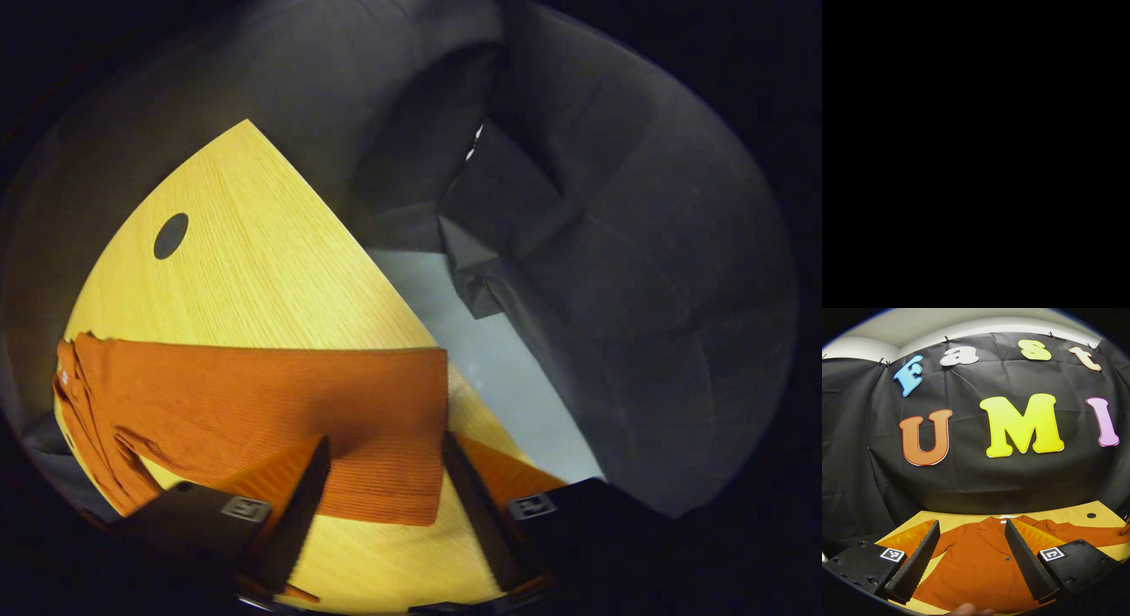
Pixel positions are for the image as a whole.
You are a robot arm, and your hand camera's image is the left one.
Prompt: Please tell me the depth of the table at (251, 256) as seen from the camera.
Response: 178 millimeters

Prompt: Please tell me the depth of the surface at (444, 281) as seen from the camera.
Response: 1077 millimeters

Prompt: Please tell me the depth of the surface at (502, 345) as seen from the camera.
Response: 1026 millimeters

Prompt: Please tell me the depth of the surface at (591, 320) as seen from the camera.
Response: 531 millimeters

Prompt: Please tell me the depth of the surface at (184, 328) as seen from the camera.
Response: 167 millimeters

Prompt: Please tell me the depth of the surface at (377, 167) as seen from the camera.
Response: 434 millimeters

